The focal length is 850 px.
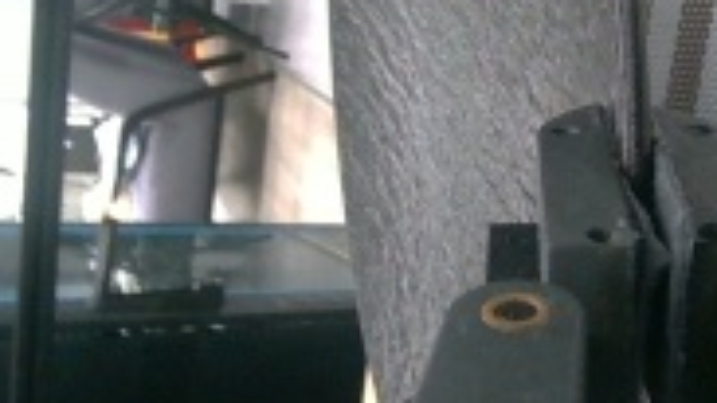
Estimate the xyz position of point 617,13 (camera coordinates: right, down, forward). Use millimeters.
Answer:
(33, -24, 106)

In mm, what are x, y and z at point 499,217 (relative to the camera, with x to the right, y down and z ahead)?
(31, 3, 182)

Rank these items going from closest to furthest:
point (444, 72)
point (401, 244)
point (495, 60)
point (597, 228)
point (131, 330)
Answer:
1. point (597, 228)
2. point (495, 60)
3. point (444, 72)
4. point (401, 244)
5. point (131, 330)

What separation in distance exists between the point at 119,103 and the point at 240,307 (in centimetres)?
200.1

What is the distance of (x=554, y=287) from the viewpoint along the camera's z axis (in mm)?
78

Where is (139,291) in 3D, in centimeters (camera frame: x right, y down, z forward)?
(-32.8, 13.8, 142.3)

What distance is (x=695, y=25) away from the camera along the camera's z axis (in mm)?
193

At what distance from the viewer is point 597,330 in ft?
0.27

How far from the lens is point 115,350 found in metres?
1.30

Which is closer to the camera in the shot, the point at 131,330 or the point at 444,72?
the point at 444,72

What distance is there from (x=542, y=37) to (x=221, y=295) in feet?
4.34

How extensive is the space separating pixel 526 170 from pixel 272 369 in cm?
121.9

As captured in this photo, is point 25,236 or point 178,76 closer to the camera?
point 25,236

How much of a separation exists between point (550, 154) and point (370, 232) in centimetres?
14.9

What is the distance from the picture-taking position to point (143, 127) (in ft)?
10.64

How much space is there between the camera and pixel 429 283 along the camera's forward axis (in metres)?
0.22

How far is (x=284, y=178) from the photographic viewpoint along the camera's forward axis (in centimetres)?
326.3

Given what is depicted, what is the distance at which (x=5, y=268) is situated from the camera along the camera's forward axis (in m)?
1.72

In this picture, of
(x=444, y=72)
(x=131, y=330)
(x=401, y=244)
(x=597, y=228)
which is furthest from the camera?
(x=131, y=330)

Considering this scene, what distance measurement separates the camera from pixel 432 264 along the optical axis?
0.21 meters

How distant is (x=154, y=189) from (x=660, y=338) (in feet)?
10.64

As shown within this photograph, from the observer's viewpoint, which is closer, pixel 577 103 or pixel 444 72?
pixel 577 103

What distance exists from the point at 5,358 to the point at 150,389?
199 mm
